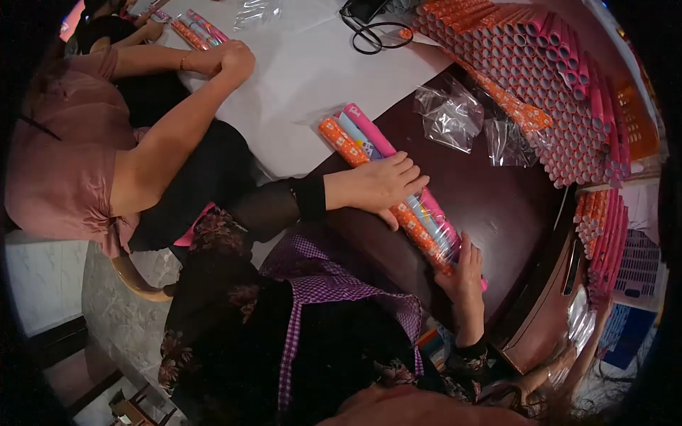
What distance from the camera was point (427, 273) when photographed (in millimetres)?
392

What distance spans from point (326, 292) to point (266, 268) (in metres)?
0.291

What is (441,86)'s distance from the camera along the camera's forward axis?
0.424 meters

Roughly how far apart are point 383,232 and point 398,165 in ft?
0.432

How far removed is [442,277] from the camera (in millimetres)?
365

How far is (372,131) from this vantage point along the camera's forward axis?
375mm

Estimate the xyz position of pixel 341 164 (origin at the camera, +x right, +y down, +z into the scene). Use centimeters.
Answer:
(0.1, -9.2, 41.4)

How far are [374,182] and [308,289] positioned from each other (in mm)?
187

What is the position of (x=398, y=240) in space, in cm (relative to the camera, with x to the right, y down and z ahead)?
(10.9, 5.2, 40.2)

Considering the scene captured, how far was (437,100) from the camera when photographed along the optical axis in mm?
412

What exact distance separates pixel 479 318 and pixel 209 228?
1.560 feet

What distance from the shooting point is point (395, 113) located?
1.349 feet

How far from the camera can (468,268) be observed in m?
0.331

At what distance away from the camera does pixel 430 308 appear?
1.298 feet

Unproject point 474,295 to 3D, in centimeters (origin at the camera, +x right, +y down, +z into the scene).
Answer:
(24.1, 14.9, 32.3)

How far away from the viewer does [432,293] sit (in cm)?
39.2
